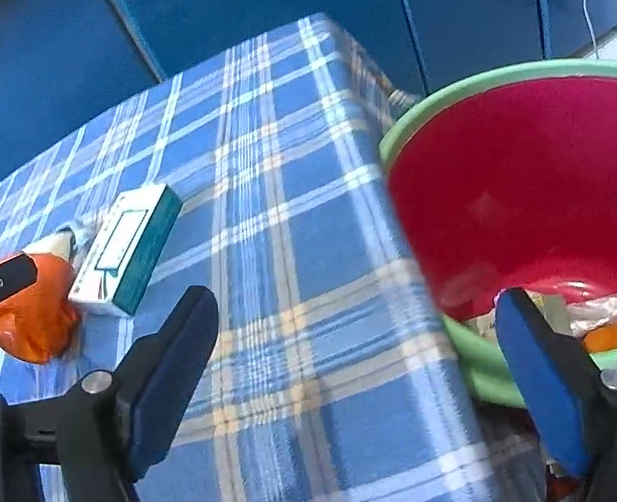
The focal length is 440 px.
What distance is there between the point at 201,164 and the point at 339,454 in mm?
226

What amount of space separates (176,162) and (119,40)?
416 millimetres

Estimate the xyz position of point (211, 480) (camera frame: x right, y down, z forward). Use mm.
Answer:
(-42, 97, 161)

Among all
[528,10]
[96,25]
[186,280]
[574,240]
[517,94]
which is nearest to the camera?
[186,280]

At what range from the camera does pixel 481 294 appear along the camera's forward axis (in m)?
0.411

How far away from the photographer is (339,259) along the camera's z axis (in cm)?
20.3

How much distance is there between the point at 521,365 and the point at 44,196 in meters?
0.480

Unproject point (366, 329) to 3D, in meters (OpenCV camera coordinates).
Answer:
(0.023, 0.032, 0.175)

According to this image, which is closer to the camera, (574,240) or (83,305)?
(83,305)

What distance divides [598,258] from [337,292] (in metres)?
0.314

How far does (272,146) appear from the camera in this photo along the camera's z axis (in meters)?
0.284

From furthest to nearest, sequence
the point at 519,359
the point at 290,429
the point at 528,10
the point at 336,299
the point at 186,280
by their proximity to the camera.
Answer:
the point at 528,10, the point at 186,280, the point at 336,299, the point at 290,429, the point at 519,359

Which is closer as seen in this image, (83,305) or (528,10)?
(83,305)

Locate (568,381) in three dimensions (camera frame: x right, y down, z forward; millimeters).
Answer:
(49, 28, 71)

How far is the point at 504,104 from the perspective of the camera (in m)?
0.296

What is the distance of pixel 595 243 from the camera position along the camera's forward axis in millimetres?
349

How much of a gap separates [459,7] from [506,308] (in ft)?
2.894

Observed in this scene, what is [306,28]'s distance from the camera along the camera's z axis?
1.290ft

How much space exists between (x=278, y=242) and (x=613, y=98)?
0.263 metres

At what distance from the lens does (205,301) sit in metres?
0.114

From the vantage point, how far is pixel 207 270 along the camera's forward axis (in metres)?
0.237

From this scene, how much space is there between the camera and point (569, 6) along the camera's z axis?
0.854 metres

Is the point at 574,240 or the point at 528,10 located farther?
the point at 528,10
